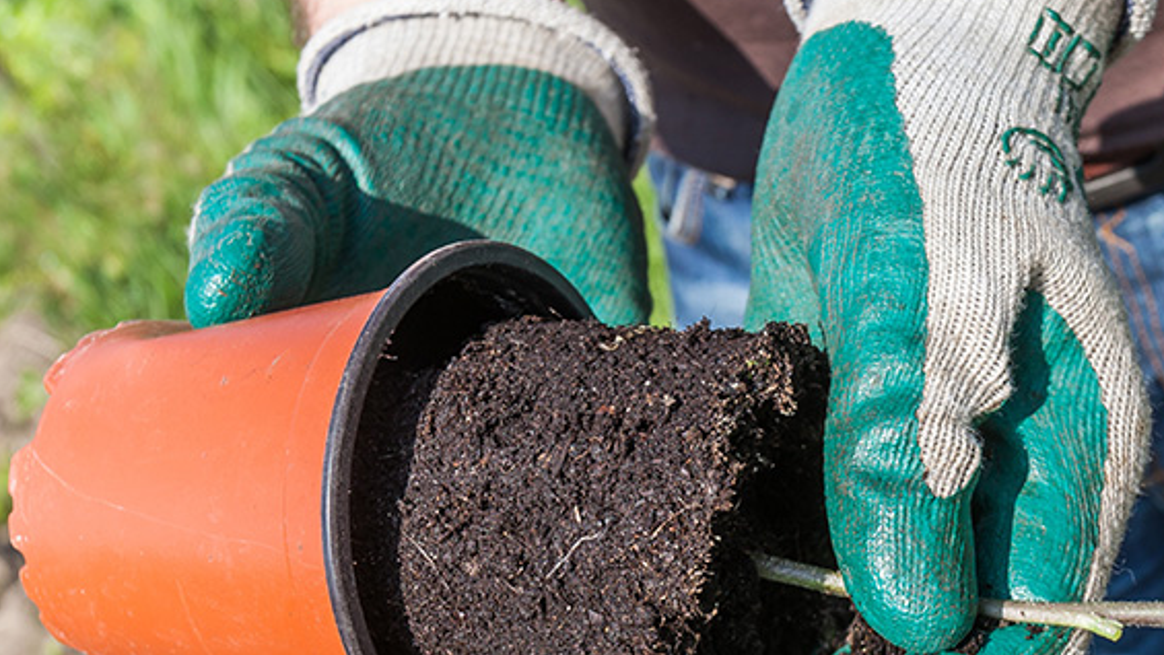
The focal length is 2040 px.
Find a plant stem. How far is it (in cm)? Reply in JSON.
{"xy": [1115, 623], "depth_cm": 49.1}
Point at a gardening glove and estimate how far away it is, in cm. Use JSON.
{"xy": [940, 326], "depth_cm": 47.8}
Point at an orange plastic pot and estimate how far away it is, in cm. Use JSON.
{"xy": [250, 497], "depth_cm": 50.4}
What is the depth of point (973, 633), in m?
0.505
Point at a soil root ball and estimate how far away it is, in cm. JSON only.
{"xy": [600, 534], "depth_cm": 50.0}
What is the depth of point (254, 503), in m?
0.503
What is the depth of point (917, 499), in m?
0.479
